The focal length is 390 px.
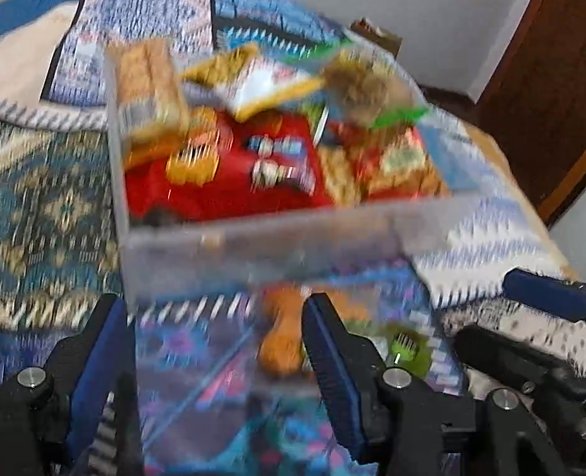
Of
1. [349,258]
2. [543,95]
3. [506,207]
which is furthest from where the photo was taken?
[543,95]

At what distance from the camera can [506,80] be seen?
70.96 inches

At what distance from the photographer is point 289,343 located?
0.178 metres

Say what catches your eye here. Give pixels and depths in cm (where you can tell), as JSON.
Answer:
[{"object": "clear snack bin", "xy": [279, 237]}, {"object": "biscuit pack", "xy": [146, 91], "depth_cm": 19.8}, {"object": "patterned bedspread", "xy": [13, 206], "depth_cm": 22.1}, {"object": "red bag", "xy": [241, 168], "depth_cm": 20.2}]

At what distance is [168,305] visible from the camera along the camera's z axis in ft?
0.695

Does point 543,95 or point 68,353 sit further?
point 543,95

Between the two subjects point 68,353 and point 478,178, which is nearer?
point 68,353

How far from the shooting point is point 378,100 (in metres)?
0.254

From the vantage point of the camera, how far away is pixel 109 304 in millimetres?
101

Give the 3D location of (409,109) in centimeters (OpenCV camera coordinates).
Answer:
(8.8, -9.1, 26.5)

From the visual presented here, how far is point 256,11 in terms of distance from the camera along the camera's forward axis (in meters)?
0.444

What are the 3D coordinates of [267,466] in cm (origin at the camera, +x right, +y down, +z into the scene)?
(-0.7, 11.0, 16.5)

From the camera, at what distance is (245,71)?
22.1cm

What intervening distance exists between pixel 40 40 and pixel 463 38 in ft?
6.588

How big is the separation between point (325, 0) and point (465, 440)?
1.584 m

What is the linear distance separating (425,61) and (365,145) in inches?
71.40

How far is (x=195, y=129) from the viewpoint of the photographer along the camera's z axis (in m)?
0.206

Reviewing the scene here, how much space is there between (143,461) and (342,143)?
0.244 metres
